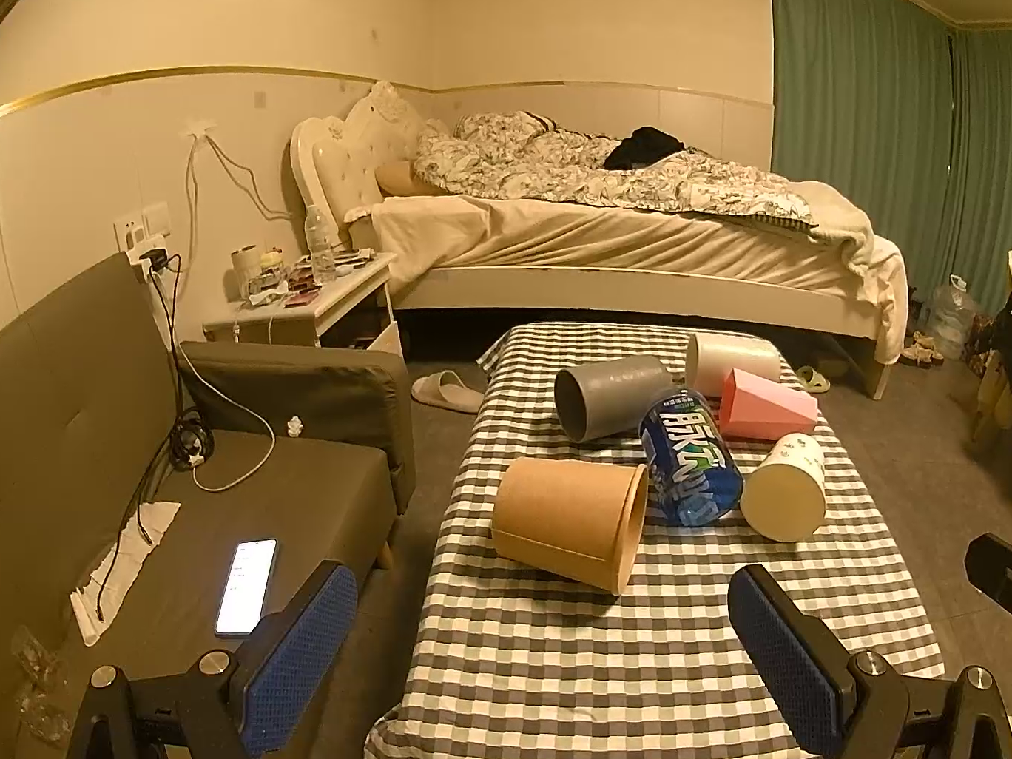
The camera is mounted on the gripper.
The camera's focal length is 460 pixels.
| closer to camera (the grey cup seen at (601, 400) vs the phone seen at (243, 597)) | the grey cup |
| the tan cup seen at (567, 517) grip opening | 7.4 centimeters |
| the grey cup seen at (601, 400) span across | 6.7 centimeters |
